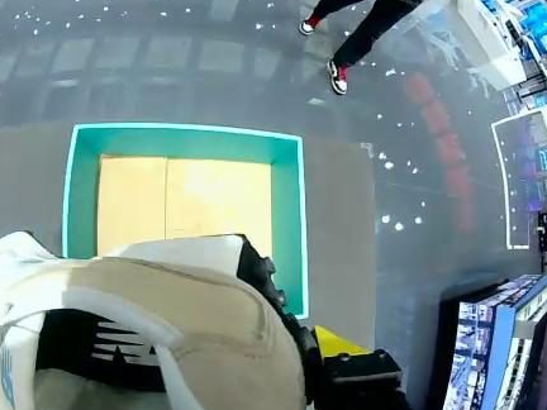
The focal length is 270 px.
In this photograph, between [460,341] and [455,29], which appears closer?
[460,341]

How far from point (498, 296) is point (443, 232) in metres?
0.763

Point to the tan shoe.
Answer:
[198,334]

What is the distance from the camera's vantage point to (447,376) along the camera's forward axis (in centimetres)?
152.0

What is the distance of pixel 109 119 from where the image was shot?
0.458 m

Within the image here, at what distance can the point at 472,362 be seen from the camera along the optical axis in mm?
1304

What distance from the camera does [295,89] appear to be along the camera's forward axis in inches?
54.37

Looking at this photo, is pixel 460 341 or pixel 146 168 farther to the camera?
pixel 460 341

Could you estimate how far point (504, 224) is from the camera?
7.745 ft

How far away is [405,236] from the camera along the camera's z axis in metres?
1.668

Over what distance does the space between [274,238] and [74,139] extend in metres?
0.405

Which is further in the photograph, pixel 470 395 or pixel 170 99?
pixel 470 395

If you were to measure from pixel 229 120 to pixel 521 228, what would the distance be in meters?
4.181

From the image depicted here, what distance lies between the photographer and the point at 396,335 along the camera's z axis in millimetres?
1538

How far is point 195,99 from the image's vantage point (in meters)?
0.533

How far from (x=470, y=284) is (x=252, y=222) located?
8.031 feet

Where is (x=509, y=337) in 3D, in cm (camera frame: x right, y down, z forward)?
(158.1, 84.4, 110.1)

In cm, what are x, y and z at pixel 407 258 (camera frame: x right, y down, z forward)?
(91.0, 35.4, 164.5)
